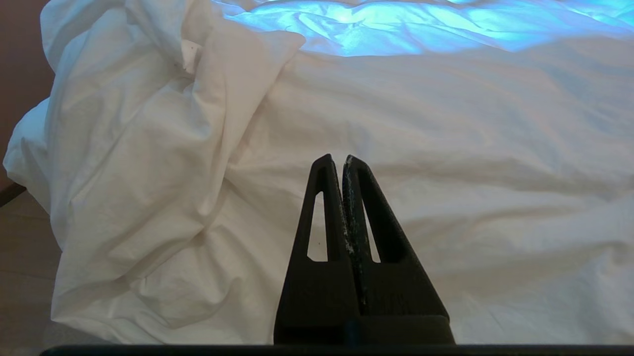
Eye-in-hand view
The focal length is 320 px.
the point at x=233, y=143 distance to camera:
34.0 cm.
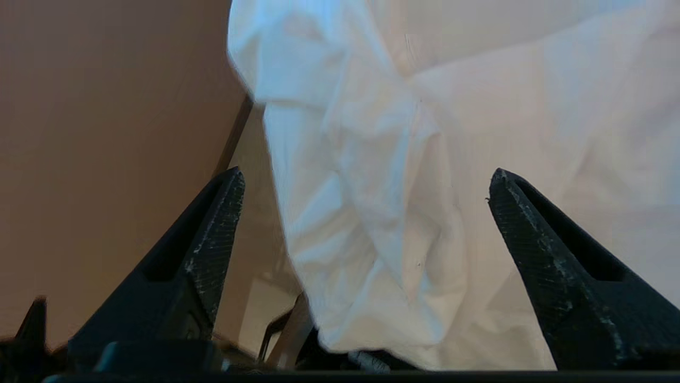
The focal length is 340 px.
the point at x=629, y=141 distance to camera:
24.0 cm.
